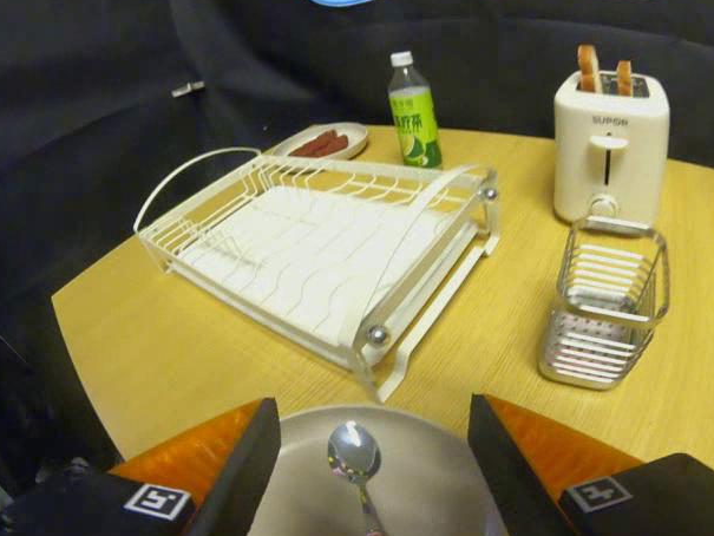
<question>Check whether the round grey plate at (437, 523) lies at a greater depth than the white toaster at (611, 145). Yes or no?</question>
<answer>No.</answer>
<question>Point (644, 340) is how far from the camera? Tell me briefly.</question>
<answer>17.9 cm, roughly.</answer>
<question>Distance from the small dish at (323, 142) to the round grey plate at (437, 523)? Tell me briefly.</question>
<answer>About 70.6 cm.</answer>
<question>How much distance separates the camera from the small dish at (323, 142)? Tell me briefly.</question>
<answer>About 70.9 cm from the camera.</answer>
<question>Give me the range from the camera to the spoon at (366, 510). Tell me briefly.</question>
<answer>19.9 cm or so.</answer>
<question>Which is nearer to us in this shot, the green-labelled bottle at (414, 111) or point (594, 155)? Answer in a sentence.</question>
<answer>The closer one is point (594, 155).</answer>
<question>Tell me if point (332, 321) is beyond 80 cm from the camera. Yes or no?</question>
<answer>No.</answer>
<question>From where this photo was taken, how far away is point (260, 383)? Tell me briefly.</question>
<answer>Depth: 32.2 cm.</answer>
